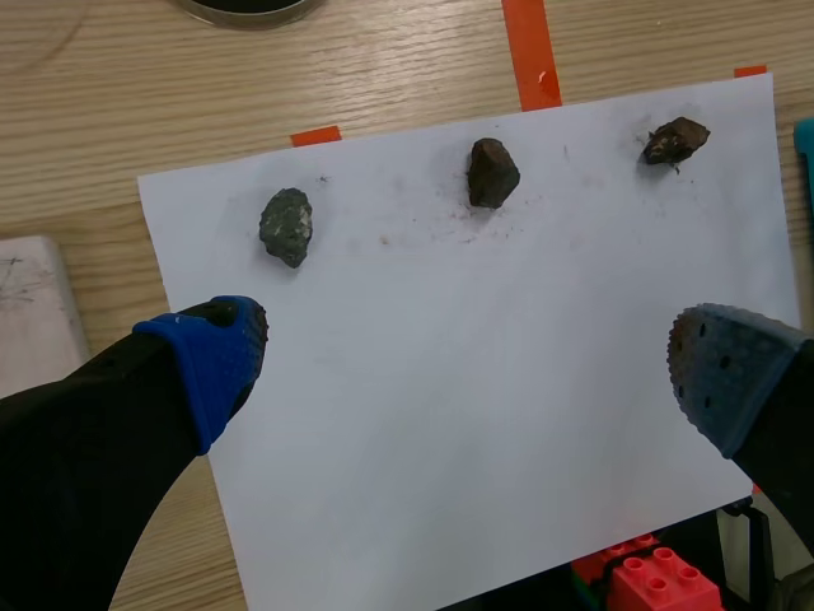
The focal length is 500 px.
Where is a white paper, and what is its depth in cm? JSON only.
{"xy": [462, 423], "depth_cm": 22.3}
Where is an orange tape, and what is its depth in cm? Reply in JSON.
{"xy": [527, 24], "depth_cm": 22.0}
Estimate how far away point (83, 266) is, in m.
0.186
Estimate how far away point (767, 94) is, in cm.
24.9
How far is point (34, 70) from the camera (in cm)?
18.0
